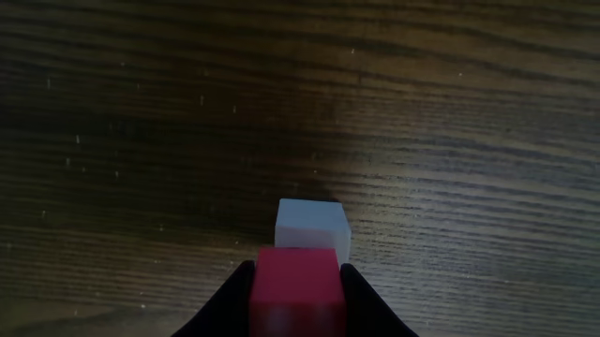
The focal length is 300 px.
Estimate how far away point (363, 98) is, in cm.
11.7
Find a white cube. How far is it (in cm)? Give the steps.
Pixel: (312, 225)
Endpoints: (276, 225), (350, 234)
Apparent size = √((350 − 276)² + (234 − 225)²) = 75 px
Actual size ≈ 2.5 cm
Distance = focal length × actual size ÷ apparent size = 300 × 2.5 ÷ 75 = 10.0 cm
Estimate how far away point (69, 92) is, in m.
0.12
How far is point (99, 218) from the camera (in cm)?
13.0
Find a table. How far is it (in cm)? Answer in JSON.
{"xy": [141, 140], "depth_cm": 12.2}
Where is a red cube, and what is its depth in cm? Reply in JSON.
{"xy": [295, 275], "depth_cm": 8.6}
